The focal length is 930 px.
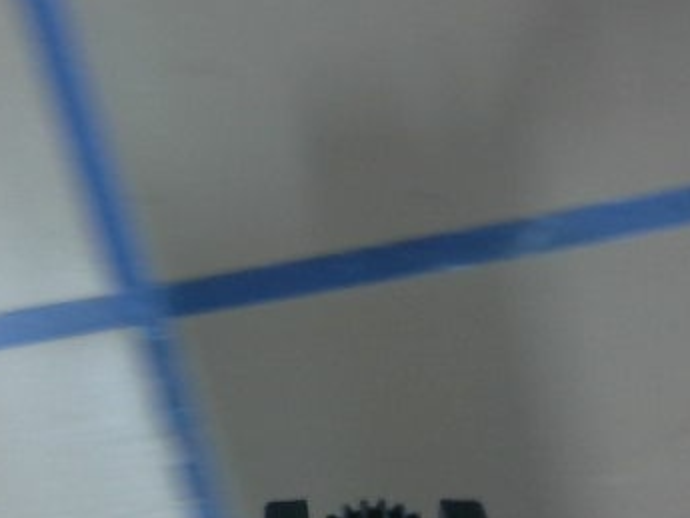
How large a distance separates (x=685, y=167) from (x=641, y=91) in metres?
0.02

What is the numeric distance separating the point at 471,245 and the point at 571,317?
0.117 ft

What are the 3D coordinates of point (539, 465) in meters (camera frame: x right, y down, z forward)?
(0.058, 0.061, 0.282)

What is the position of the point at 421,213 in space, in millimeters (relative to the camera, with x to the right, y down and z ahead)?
(21, -13, 257)

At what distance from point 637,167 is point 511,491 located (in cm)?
10.4

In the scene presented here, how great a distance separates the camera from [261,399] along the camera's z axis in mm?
276

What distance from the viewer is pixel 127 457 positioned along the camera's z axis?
28.4 centimetres

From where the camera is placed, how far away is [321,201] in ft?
0.84

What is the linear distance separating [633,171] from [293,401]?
4.58 inches

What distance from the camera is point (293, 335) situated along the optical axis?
0.884 ft

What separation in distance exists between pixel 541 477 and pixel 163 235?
133mm

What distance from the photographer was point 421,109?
0.812ft

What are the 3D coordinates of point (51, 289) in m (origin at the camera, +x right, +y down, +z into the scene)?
(-0.085, 0.009, 0.266)

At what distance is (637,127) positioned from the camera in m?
0.25

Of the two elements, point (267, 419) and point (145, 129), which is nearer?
point (145, 129)

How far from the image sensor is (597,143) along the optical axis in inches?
9.85

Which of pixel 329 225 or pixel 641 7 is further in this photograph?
pixel 329 225

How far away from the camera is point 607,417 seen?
27.6 cm

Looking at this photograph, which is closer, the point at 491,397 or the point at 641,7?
the point at 641,7

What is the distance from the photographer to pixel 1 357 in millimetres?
274

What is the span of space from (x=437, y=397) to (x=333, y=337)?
3.6 cm
